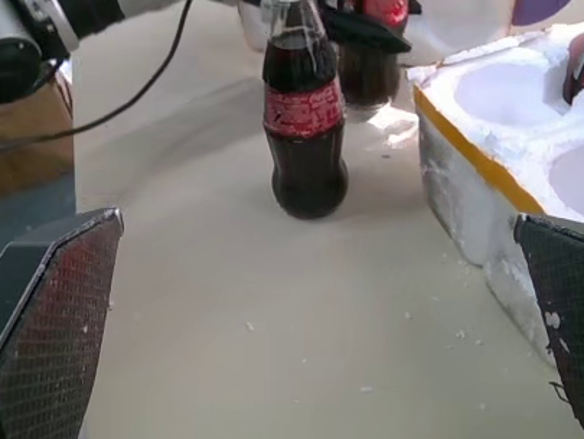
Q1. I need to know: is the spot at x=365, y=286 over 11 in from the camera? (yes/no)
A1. Yes.

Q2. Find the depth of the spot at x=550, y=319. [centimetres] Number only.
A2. 9.5

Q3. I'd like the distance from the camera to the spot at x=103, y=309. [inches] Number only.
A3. 3.4

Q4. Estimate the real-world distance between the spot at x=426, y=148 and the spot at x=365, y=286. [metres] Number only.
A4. 0.099

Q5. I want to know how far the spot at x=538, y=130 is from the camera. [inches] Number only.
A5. 12.6

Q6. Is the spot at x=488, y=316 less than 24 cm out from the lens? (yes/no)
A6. No.

